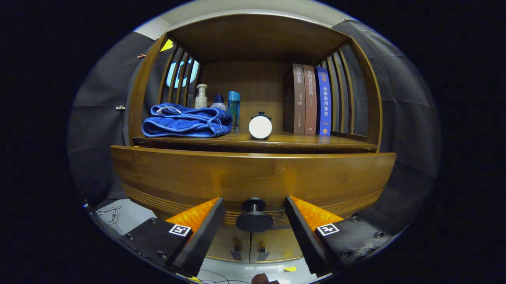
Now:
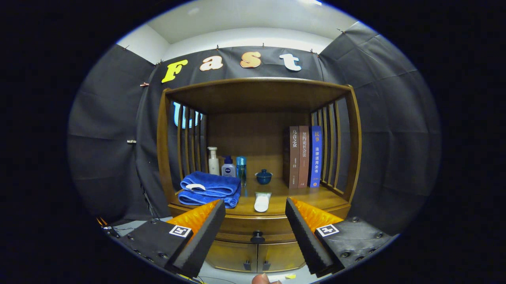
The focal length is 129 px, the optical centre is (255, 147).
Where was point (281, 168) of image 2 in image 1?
[281, 117]
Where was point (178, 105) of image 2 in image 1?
[172, 69]
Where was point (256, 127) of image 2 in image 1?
[254, 73]
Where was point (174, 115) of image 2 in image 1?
[167, 79]
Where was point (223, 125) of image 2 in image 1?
[218, 72]
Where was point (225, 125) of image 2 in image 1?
[220, 72]
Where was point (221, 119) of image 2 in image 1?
[216, 67]
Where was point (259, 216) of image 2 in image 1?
[256, 144]
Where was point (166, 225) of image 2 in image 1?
on the gripper
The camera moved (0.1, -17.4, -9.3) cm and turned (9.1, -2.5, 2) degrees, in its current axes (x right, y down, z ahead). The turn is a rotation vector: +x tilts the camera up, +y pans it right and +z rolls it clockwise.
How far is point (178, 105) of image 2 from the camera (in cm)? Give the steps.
Same point in image 1: (172, 69)
Lens distortion: too large to triangulate
Depth ≈ 93.8 cm
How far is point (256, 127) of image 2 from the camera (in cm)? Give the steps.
Same point in image 1: (254, 73)
Lens distortion: too large to triangulate
Depth ≈ 62.3 cm
